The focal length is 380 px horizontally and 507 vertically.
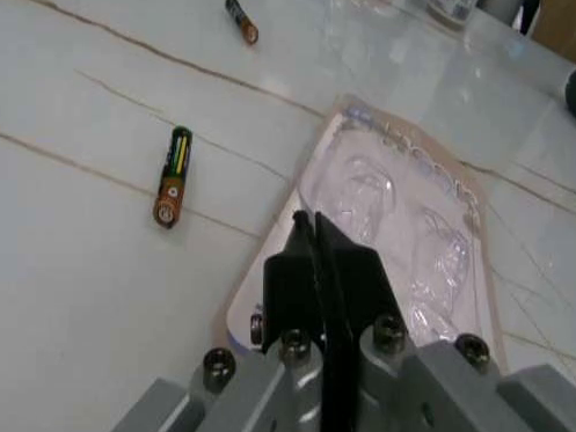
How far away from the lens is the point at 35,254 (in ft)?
0.425

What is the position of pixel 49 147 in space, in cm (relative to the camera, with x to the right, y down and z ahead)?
(-10.5, -2.2, 16.0)

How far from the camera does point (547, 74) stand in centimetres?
53.1

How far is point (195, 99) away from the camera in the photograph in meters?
0.218

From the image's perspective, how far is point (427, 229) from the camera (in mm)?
207

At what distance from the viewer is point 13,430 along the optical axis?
0.097 m

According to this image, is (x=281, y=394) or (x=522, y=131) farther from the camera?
(x=522, y=131)

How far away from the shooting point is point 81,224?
143mm

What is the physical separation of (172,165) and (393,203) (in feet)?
0.387

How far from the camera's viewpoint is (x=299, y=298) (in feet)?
0.340

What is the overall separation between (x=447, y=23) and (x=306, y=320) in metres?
0.490

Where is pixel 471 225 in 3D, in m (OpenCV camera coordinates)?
(0.111, 0.004, 0.232)

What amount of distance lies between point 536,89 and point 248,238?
45.2 cm

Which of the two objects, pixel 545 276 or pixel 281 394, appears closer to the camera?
pixel 281 394

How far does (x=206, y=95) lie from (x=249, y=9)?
0.123m

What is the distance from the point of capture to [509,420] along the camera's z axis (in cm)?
6.4

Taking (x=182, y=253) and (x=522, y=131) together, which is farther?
(x=522, y=131)

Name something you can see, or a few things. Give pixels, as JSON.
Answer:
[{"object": "flat clear plastic blister pack", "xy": [393, 218]}]
